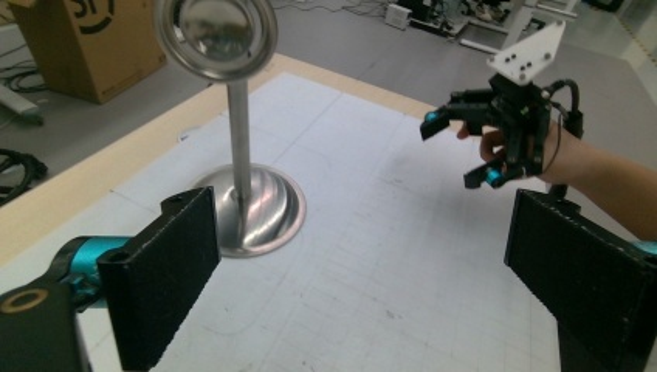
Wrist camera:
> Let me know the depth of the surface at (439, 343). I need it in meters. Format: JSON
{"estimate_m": 0.315}
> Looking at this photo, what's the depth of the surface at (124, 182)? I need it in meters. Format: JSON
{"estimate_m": 0.399}
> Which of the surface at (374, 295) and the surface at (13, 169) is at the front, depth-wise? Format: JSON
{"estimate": "surface at (374, 295)"}
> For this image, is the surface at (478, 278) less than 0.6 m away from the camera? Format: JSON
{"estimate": true}
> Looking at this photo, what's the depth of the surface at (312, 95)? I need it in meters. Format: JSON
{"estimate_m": 0.613}
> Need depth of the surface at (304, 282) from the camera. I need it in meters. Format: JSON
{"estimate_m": 0.340}
